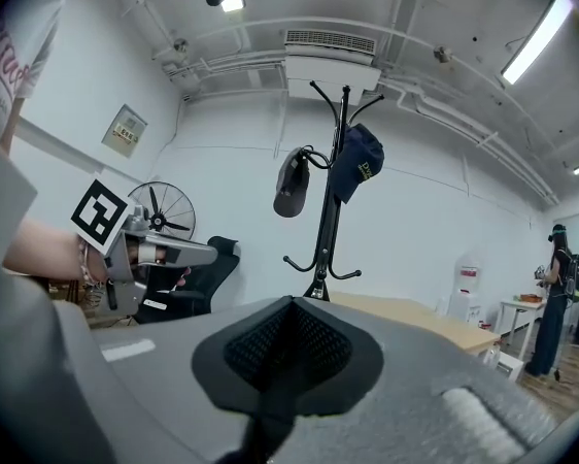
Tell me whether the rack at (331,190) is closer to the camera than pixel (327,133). Yes.
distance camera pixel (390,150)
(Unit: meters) Roughly 1.459 meters.
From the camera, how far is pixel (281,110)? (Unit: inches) Roughly 63.1 inches.
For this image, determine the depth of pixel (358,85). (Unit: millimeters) Roughly 1119 millimeters.
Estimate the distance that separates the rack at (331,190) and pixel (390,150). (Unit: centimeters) Roughly 167.5 centimeters.
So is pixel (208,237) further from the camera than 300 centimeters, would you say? No.
